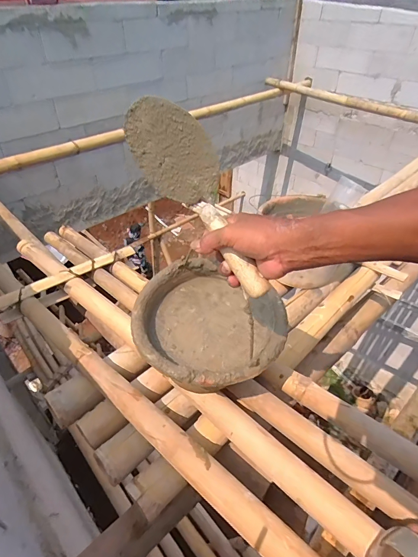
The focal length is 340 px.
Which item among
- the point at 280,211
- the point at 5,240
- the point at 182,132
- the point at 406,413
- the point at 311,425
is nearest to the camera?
the point at 182,132

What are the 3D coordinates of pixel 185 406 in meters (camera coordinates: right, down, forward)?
(-0.050, 0.266, 0.708)

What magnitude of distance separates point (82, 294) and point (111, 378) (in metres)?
0.293

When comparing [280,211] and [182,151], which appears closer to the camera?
[182,151]

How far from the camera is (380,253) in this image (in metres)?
0.359

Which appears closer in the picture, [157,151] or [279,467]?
[157,151]

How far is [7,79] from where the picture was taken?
6.633ft

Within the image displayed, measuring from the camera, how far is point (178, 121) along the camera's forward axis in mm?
415

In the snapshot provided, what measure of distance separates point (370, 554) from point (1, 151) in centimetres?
263.2

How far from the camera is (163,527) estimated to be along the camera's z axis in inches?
26.57

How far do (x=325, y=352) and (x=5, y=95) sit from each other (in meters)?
2.319

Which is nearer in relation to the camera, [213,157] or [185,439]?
[213,157]

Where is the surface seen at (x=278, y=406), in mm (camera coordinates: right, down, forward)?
(129, 238, 635)

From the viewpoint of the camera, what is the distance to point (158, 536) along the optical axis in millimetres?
662

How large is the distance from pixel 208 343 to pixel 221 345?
23 mm

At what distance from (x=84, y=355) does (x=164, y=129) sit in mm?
509

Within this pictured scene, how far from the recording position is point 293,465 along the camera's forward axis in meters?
0.554

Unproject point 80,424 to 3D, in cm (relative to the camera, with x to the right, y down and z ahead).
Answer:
(-25.3, 28.8, 67.5)

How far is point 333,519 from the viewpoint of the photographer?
19.73 inches

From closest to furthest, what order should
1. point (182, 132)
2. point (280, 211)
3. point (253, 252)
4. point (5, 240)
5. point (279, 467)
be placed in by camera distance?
1. point (253, 252)
2. point (182, 132)
3. point (279, 467)
4. point (280, 211)
5. point (5, 240)

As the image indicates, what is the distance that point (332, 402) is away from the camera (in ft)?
2.123

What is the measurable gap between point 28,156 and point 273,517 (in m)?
2.467

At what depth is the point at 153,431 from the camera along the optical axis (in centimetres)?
60.3
